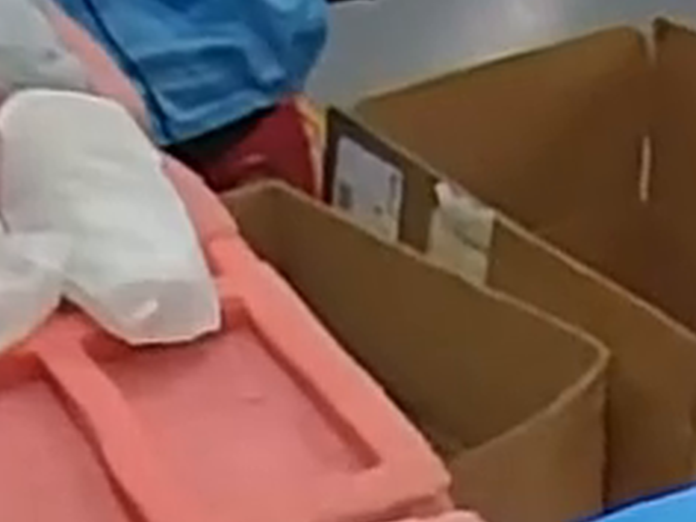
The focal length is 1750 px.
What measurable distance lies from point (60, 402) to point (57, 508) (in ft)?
0.267

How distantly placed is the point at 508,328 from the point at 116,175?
1.860ft

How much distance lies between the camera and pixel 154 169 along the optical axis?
0.764 metres

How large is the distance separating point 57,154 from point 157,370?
0.386 ft

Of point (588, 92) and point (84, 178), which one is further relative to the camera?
point (588, 92)

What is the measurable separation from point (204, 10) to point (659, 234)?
0.570 meters

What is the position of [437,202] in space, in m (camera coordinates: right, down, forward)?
(0.070, -0.046, 1.363)

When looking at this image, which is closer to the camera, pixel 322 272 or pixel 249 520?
pixel 249 520

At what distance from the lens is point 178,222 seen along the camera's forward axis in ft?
2.462

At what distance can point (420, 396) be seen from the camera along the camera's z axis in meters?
1.278

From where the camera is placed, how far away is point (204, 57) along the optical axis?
1464 millimetres

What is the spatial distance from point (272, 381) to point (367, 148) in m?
0.719

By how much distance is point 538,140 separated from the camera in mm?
1659

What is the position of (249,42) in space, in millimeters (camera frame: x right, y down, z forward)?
(-83, -183, 1485)

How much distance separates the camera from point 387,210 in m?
1.396

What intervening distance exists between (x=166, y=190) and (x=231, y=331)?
0.251 feet

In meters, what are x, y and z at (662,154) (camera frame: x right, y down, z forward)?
(0.308, -0.104, 1.712)

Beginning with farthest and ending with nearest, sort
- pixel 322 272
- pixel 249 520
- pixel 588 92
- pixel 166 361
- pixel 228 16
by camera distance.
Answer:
pixel 588 92 > pixel 228 16 > pixel 322 272 > pixel 166 361 > pixel 249 520

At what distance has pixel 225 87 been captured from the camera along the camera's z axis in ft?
4.868

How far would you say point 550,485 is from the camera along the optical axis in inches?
44.41

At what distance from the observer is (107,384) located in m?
0.687

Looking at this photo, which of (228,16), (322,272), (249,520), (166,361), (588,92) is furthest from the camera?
(588,92)

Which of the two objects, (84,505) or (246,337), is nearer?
(84,505)
